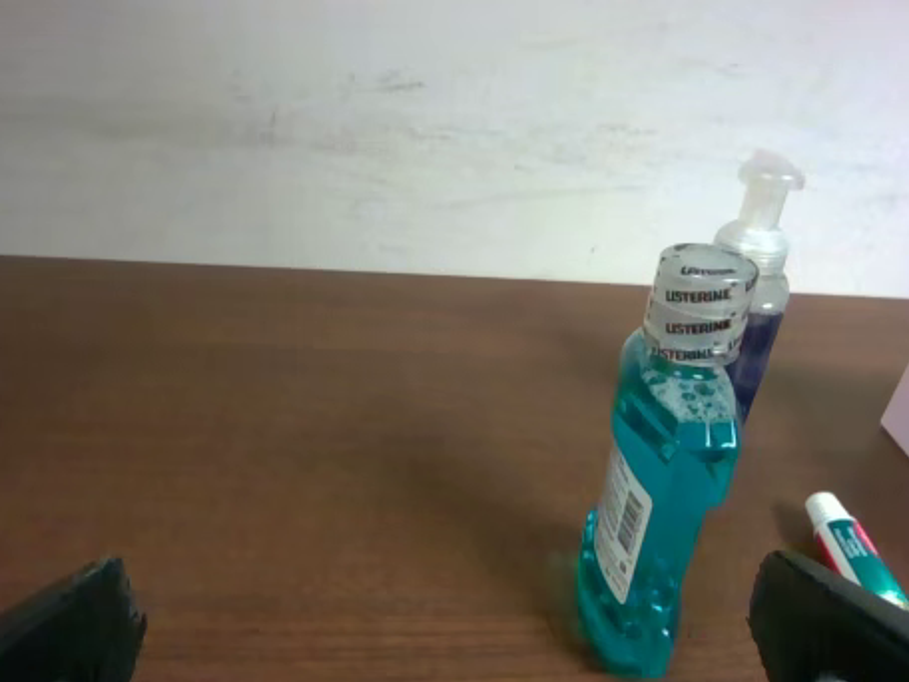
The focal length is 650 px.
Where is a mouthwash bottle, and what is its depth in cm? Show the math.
Pixel: (674, 419)
Opposite edges: (613, 449), (730, 473)
Apparent size = sqrt((730 - 613)**2 + (473 - 449)**2) = 119 px
Physical size ~ 3.9 cm
Distance from the camera = focal length * physical size / apparent size = 650 * 3.9 / 119 = 21.3 cm
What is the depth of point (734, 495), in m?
0.37
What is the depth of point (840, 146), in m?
0.57
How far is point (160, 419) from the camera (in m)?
0.41
